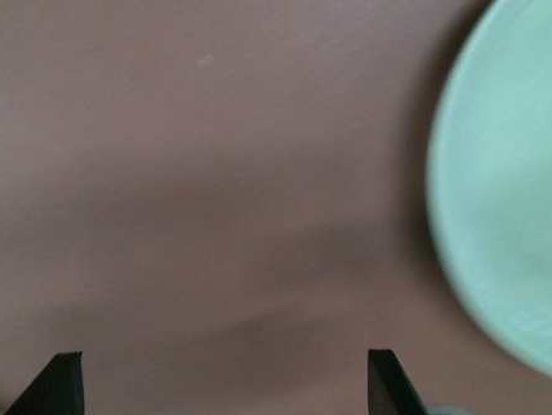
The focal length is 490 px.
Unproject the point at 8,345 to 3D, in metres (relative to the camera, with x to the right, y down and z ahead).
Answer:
(-0.132, 0.068, 0.235)

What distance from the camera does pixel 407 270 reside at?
22.8cm

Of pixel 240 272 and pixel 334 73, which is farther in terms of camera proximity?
pixel 240 272

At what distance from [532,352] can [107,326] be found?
192mm

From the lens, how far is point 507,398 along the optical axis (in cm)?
24.4

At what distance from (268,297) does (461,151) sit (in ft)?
0.354

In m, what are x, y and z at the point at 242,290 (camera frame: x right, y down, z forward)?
(-0.016, 0.039, 0.230)

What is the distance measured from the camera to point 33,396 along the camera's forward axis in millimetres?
122

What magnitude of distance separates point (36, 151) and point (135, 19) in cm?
7.4

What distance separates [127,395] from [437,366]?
0.501 ft

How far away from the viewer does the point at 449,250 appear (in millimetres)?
200

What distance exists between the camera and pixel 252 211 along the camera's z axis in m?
0.221

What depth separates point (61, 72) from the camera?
0.672 ft

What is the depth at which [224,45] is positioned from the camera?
0.204 m

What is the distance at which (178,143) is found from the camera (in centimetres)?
21.3

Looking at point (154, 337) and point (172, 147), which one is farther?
point (154, 337)

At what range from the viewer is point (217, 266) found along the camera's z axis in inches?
8.93

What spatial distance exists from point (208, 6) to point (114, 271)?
12.7 cm

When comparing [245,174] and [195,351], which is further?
[195,351]

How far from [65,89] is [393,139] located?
14.6 centimetres

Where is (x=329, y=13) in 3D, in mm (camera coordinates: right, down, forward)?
(23, -82, 201)
